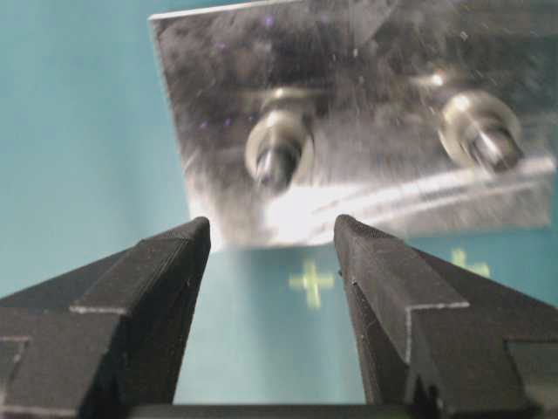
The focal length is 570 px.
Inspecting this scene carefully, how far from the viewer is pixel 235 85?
0.714ft

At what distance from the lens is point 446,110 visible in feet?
0.669

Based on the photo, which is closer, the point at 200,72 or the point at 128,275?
the point at 128,275

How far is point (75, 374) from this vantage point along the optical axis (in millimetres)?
79

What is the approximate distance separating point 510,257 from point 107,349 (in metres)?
0.225

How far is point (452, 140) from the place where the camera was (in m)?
0.197

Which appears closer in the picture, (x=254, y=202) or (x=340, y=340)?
(x=254, y=202)

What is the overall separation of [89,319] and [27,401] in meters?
0.014

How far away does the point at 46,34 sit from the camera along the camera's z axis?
0.239 meters

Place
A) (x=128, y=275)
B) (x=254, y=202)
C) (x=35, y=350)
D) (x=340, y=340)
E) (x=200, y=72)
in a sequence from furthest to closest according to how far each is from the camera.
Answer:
1. (x=340, y=340)
2. (x=254, y=202)
3. (x=200, y=72)
4. (x=128, y=275)
5. (x=35, y=350)

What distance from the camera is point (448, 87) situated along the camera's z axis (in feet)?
0.698

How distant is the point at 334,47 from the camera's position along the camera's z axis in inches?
8.24

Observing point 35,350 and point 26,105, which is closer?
point 35,350

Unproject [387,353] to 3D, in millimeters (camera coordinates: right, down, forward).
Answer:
(24, 29, 119)

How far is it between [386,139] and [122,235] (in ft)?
0.452

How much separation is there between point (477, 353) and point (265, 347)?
23.3cm

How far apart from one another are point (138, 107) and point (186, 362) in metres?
0.143

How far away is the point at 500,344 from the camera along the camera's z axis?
0.260 feet

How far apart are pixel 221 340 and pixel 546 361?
0.239 m

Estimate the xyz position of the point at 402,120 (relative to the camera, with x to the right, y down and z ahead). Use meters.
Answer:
(0.049, -0.038, 0.219)

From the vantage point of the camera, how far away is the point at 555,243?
26.1cm

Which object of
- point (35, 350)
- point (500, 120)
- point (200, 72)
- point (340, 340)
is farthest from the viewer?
point (340, 340)

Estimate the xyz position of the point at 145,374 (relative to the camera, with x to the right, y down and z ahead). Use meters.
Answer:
(-0.026, 0.031, 0.113)
